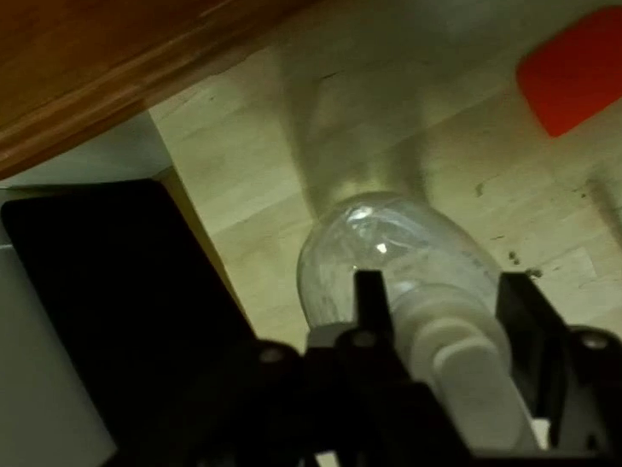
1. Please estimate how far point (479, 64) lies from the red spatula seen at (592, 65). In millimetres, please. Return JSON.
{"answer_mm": 70}
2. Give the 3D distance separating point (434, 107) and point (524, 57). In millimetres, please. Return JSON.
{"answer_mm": 65}
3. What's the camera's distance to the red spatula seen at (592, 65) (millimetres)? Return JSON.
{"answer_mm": 398}
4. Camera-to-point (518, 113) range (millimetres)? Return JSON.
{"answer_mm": 412}
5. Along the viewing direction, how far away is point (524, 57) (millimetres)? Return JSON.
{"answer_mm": 408}
